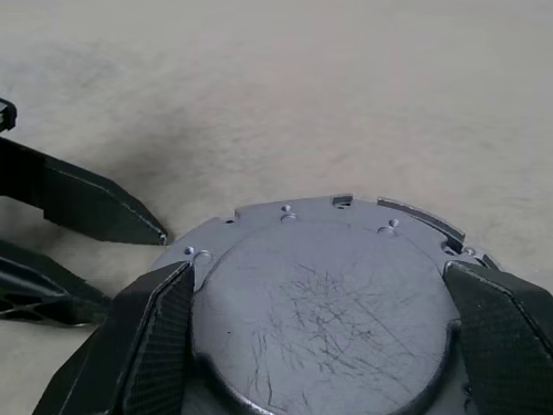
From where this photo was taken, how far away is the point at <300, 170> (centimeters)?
About 15.1 cm.
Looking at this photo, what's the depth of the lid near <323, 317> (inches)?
About 3.7 in.
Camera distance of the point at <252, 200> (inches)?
About 5.6 in.
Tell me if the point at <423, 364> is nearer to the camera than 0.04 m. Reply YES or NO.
NO.
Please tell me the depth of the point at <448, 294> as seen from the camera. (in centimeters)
About 9.7 cm.
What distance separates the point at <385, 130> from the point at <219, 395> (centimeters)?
About 11.4 cm.
